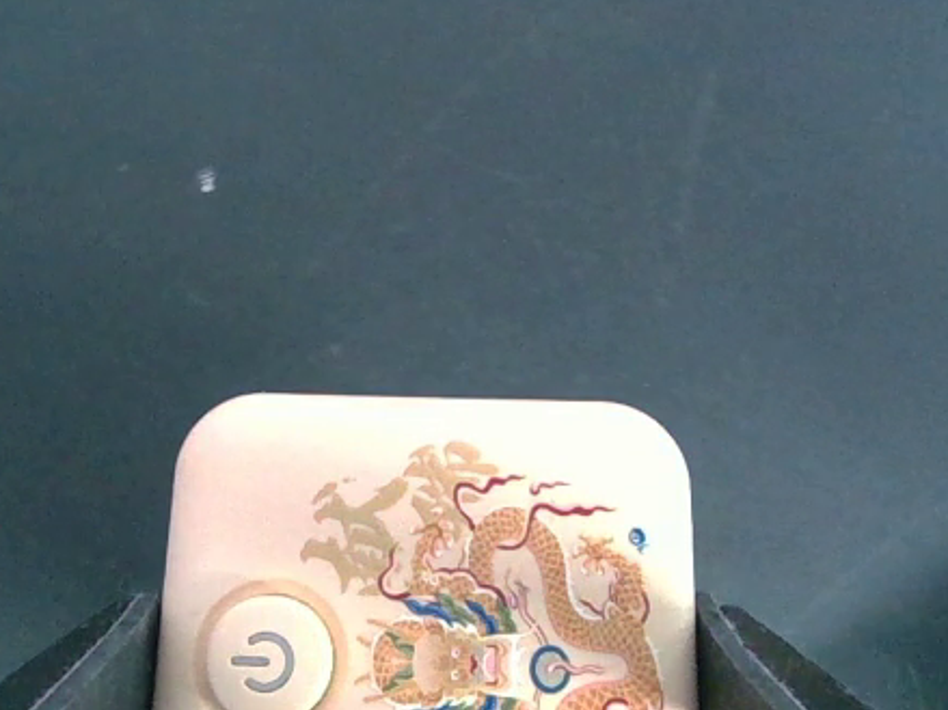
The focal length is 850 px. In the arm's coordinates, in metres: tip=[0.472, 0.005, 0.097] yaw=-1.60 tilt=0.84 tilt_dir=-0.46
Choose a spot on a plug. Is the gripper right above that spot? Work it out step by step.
Plug: at (439, 482)
Where the gripper would land: (428, 632)
Offset right in the picture ≈ -0.002 m
Offset up in the picture ≈ 0.016 m
Picture right, in the arm's axes = (cos(yaw), sin(yaw)) = (cos(-1.60), sin(-1.60)) = (-0.029, -1.000)
Picture up, in the arm's axes = (-sin(yaw), cos(yaw)) = (1.000, -0.029)
Move = offset right · picture right + offset up · picture up = -0.002 · (-0.029, -1.000) + 0.016 · (1.000, -0.029) = (0.016, 0.002) m
Target = tip + move = (0.472, 0.005) + (0.016, 0.002) = (0.488, 0.007) m
Distance to move = √(0.016² + 0.002²) = 0.016 m
Lined up (within 0.02 m)? 0.016 < 0.02, so yes
